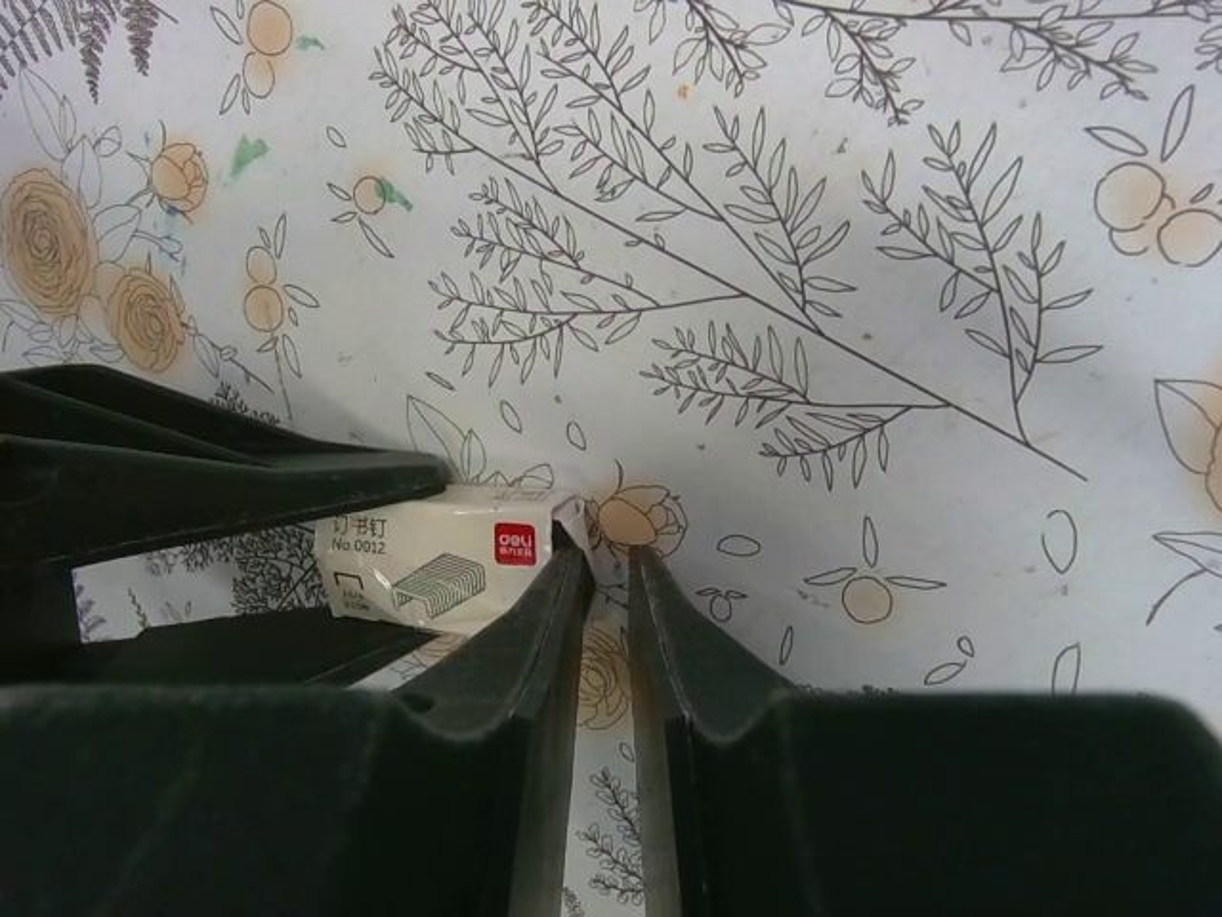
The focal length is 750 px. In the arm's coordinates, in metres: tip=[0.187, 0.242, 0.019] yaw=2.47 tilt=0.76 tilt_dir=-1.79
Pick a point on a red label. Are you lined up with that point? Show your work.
Red label: at (516, 535)
Going straight down, the gripper lands at: (619, 552)
Gap right in the picture ≈ -0.015 m
Gap up in the picture ≈ 0.006 m
Picture right, in the arm's axes = (cos(yaw), sin(yaw)) = (cos(2.47), sin(2.47)) = (-0.783, 0.622)
Picture up, in the arm's axes = (-sin(yaw), cos(yaw)) = (-0.622, -0.783)
Move = gap right × picture right + gap up × picture up = -0.015 × (-0.783, 0.622) + 0.006 × (-0.622, -0.783) = (0.008, -0.014) m
New position = tip + move = (0.187, 0.242) + (0.008, -0.014) = (0.195, 0.228) m
Distance to move = √(0.008² + (-0.014)²) = 0.016 m
Lined up (within 0.02 m)? 0.016 < 0.02, so yes
